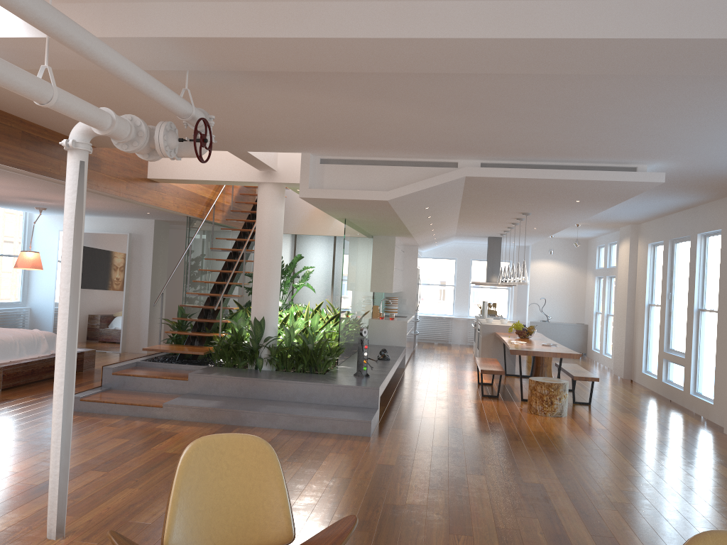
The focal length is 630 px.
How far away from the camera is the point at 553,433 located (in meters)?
6.51

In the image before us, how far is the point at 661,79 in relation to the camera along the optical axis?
3.56m

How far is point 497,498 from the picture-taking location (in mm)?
4431

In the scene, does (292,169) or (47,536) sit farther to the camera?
(292,169)

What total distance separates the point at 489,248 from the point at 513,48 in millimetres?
10310

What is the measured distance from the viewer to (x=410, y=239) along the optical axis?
11.5m

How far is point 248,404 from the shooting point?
6.46 metres

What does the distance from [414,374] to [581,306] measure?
642cm

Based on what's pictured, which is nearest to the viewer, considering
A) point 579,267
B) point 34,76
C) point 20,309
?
point 34,76

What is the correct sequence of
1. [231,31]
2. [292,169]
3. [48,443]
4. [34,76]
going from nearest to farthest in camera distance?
[34,76] → [231,31] → [48,443] → [292,169]

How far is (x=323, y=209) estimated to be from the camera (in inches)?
284

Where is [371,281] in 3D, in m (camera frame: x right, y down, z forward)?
(0.14, 0.15, 10.97)

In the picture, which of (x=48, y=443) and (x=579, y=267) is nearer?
(x=48, y=443)

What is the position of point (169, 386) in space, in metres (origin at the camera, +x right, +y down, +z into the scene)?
(-2.12, 1.24, 6.88)

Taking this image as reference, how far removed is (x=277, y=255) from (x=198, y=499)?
4.90 meters

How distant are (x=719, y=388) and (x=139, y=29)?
24.1 ft

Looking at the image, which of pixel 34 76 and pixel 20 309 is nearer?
pixel 34 76

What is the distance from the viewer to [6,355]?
7620mm

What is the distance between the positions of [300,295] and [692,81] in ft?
29.3

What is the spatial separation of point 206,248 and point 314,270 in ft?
8.14

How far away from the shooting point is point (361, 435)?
599 centimetres

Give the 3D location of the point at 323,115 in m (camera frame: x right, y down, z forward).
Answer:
(-0.30, -1.18, 4.73)

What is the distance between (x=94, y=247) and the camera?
11.0m
